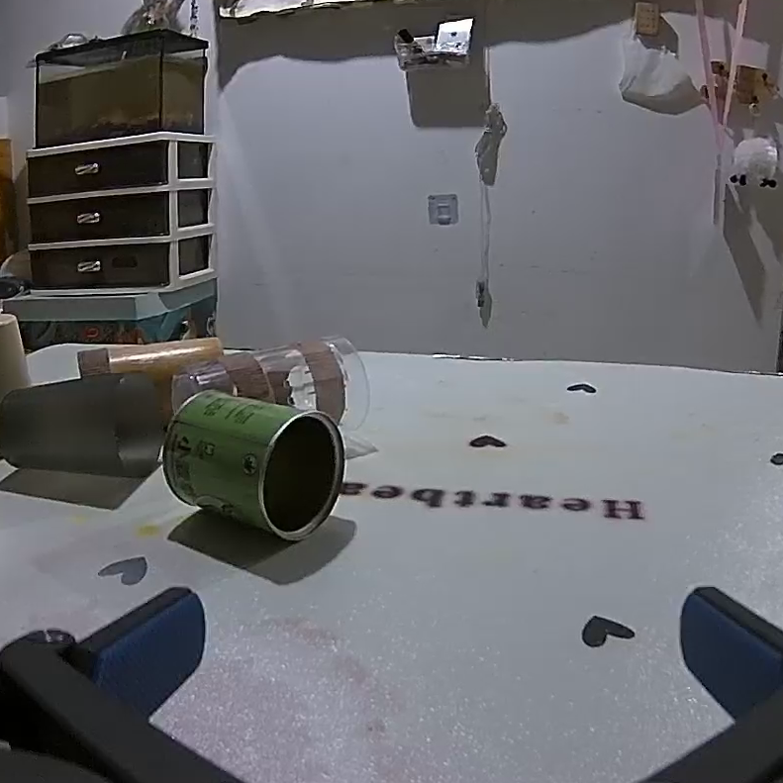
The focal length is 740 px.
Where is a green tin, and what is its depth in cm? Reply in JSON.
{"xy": [253, 463], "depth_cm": 37.8}
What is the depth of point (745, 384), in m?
0.70
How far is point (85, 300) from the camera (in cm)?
117.9
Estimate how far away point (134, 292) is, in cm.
119.1
